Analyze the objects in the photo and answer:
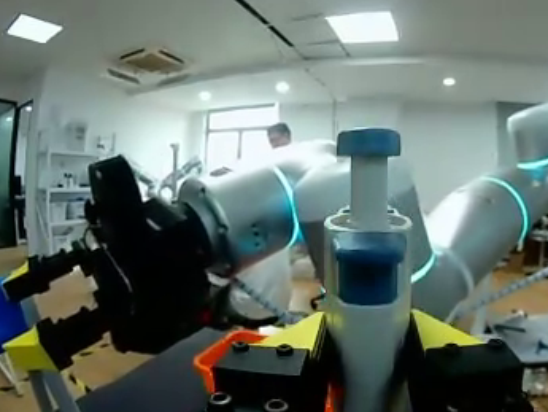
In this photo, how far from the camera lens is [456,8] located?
215.1 centimetres

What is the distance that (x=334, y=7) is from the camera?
249.4cm

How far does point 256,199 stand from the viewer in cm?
29.2

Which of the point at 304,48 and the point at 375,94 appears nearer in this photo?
the point at 304,48

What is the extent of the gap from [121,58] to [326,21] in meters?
2.625

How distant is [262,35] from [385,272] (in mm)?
3598

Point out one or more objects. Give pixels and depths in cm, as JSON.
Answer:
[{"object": "pipette", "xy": [369, 315], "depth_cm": 8.8}]

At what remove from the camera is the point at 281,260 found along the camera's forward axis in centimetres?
188.8

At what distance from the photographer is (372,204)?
0.085 m

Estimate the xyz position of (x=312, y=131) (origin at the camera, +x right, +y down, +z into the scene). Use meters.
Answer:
(0.613, -1.238, 5.499)

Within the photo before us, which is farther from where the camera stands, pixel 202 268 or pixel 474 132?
pixel 474 132

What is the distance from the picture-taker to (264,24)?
2943 mm

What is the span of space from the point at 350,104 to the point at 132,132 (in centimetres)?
365.8

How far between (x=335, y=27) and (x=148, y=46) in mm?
2154

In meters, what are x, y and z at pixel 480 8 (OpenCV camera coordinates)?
(1.611, -1.665, 2.055)

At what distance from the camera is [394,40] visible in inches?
118.82

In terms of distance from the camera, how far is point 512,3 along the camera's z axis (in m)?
1.828

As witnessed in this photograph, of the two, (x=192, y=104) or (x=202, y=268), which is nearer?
(x=202, y=268)
